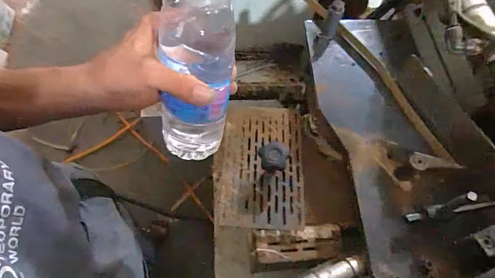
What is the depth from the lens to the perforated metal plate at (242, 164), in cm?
54.3
